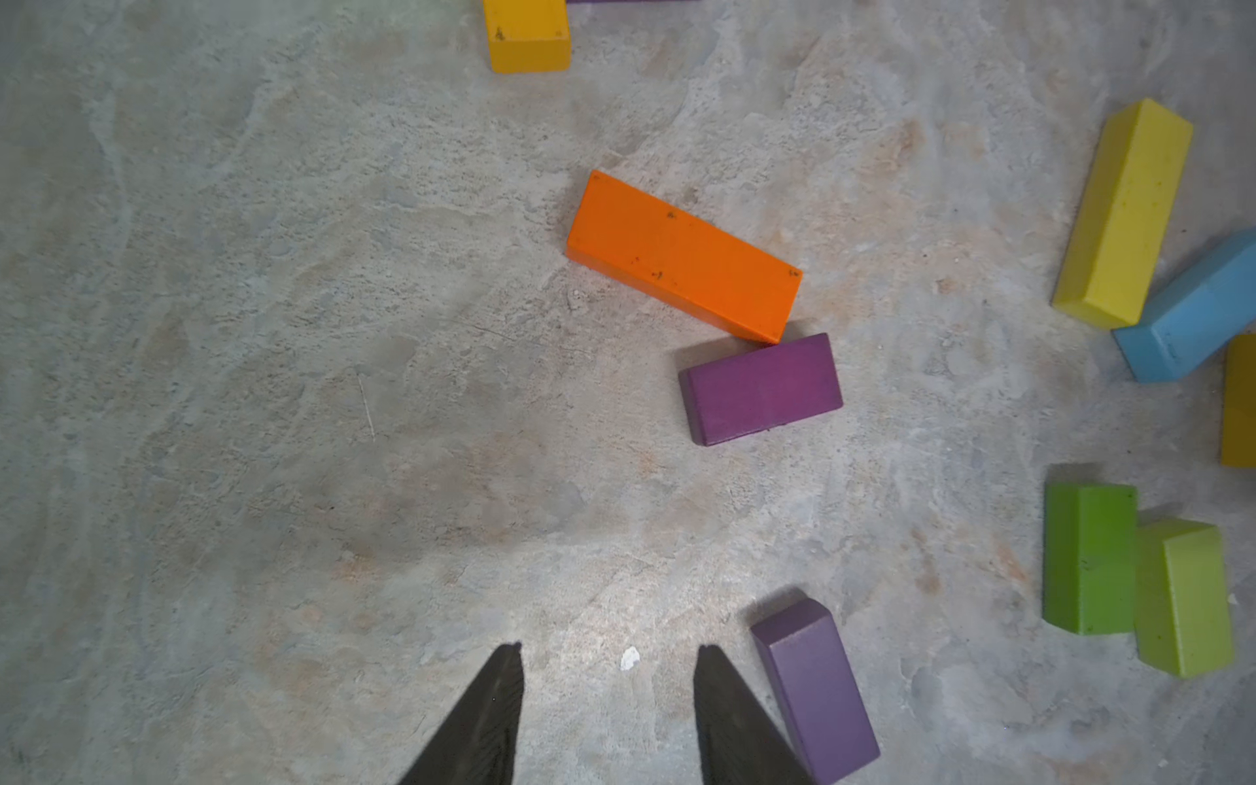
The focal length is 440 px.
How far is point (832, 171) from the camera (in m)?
0.18
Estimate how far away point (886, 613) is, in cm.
18.7
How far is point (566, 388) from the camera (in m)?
0.17
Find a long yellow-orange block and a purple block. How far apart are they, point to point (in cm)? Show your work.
Long yellow-orange block: at (634, 238), depth ≈ 15.9 cm
Purple block: at (795, 639), depth ≈ 16.8 cm
Offset across the image ≈ 15.4 cm
Depth offset = 16.8 - 15.9 = 0.9 cm
Straight-line distance = √(offset across the image² + depth offset²) = √(15.4² + 0.9²) = 15.4 cm
